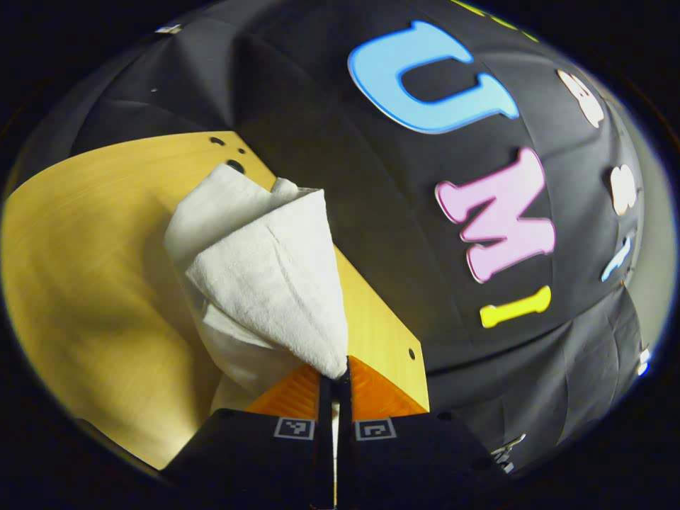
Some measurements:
In the real scene, the trousers located at column 267, row 276 and pixel column 397, row 287 are separated by sixty-three centimetres, point to point.
The camera sees pixel column 244, row 413 at a depth of six centimetres.
Between pixel column 244, row 413 and pixel column 382, row 168, the distance is fifty-two centimetres.
